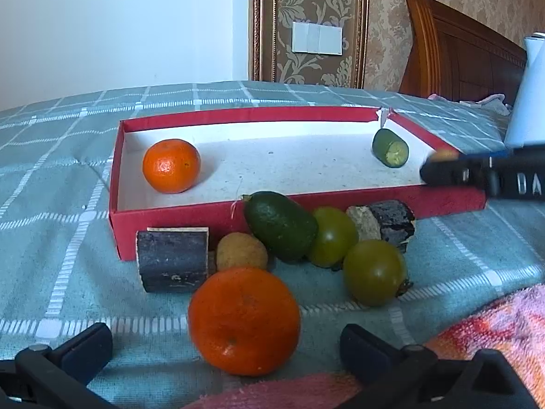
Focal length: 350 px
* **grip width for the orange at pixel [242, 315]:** 4.3 centimetres
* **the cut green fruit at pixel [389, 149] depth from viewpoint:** 30.1 centimetres
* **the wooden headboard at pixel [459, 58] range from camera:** 98.8 centimetres
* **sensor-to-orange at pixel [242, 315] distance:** 12.3 centimetres
